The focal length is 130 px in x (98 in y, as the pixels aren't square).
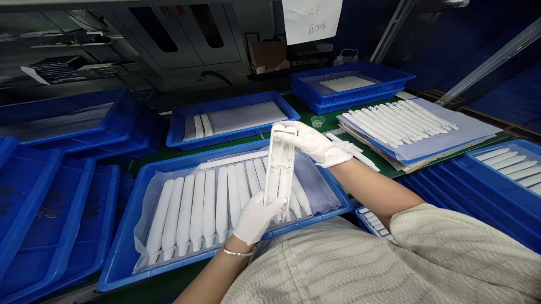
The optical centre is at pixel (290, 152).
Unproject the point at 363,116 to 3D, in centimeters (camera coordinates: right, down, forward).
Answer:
(32.2, -20.9, 58.0)

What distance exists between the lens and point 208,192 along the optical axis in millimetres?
420

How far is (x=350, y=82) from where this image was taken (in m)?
0.791

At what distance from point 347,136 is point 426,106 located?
428 mm

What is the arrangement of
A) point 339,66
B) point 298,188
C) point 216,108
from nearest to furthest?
point 298,188 → point 216,108 → point 339,66

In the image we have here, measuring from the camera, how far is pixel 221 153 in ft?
1.704

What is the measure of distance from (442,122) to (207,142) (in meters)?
0.965

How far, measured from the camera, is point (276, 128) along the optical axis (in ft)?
0.821

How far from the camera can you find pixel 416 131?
513 mm

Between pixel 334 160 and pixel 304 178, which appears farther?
pixel 304 178

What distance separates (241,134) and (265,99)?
39.6 centimetres

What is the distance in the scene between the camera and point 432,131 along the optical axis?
1.671 feet

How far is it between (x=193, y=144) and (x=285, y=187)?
0.463m

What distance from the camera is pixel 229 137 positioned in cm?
55.2

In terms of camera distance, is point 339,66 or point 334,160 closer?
point 334,160

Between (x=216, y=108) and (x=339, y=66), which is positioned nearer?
(x=216, y=108)

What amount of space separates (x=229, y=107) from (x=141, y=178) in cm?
57.6

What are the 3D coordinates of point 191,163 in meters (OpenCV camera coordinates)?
(-0.371, 0.057, 0.498)

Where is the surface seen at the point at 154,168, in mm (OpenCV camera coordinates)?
(-466, 76, 454)

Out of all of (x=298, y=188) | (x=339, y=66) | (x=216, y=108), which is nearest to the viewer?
(x=298, y=188)

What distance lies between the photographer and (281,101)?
0.715 meters

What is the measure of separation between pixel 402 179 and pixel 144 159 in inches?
59.94

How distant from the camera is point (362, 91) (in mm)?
648
